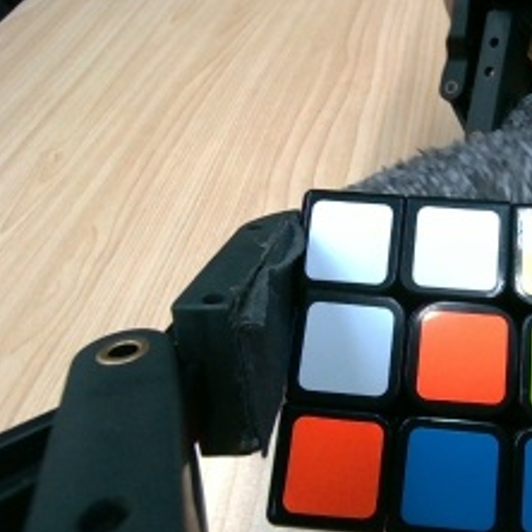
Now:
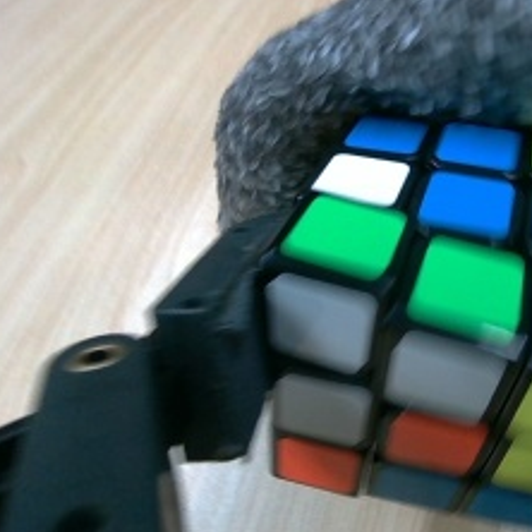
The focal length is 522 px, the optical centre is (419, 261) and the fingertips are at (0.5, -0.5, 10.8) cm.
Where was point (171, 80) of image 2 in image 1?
[212, 142]
